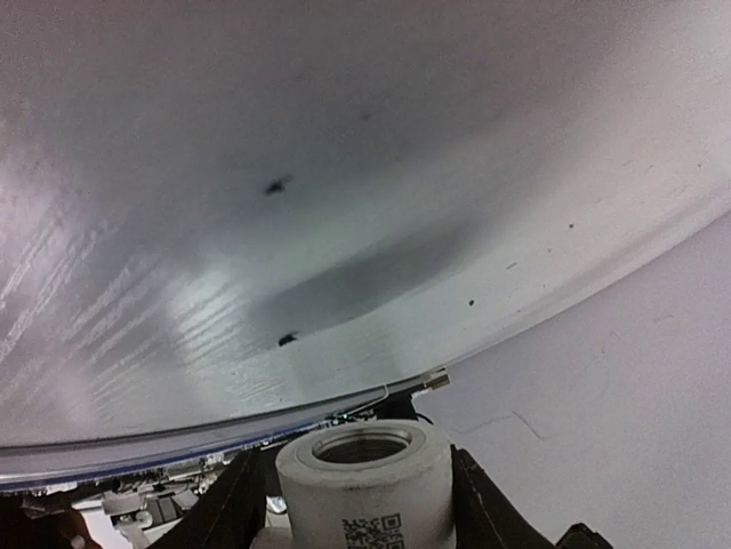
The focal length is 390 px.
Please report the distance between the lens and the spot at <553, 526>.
~23 in
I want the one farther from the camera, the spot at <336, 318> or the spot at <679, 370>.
the spot at <679, 370>
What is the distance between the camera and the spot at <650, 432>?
~22 in
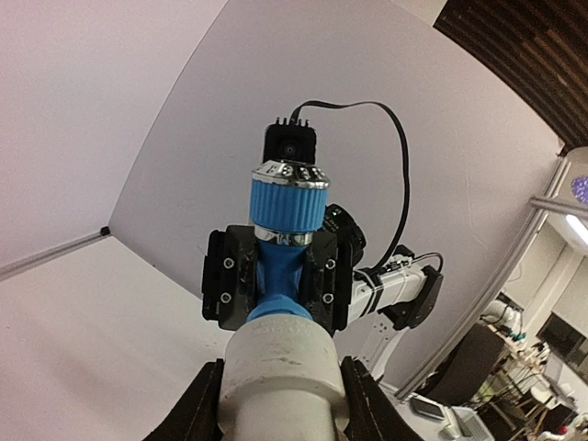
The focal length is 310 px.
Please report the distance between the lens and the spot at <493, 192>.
~28 in
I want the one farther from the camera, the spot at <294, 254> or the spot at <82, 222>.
the spot at <82, 222>
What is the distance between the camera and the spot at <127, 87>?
~23 in
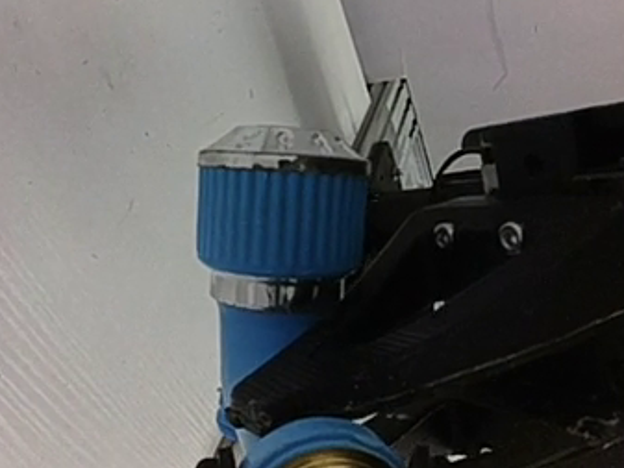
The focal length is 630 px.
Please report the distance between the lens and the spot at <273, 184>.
~5 in
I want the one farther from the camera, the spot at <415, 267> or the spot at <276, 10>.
the spot at <276, 10>
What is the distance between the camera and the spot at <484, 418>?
~5 in
